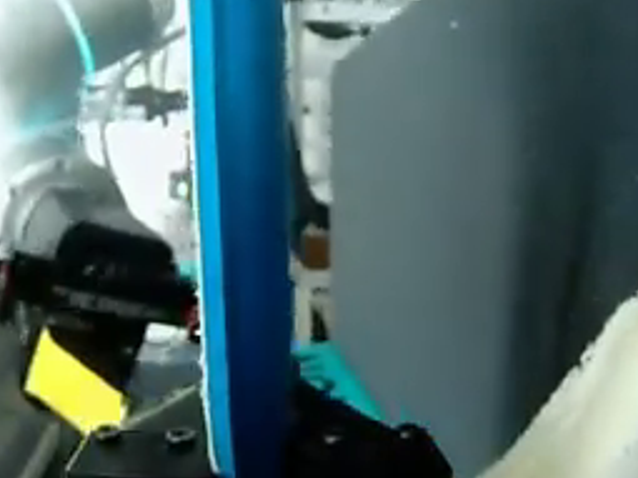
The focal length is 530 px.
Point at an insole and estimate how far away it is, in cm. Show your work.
Position in the image: (233, 279)
Edges: (204, 324), (291, 321)
Size in pixels = √((291 − 204)² + (324 − 321)²) = 87 px
Real size ≈ 1.3 cm
Depth = focal length × real size / size in pixels = 530 × 1.3 / 87 = 7.9 cm
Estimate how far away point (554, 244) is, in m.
0.22
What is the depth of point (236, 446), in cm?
7.5
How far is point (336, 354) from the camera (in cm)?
64.3
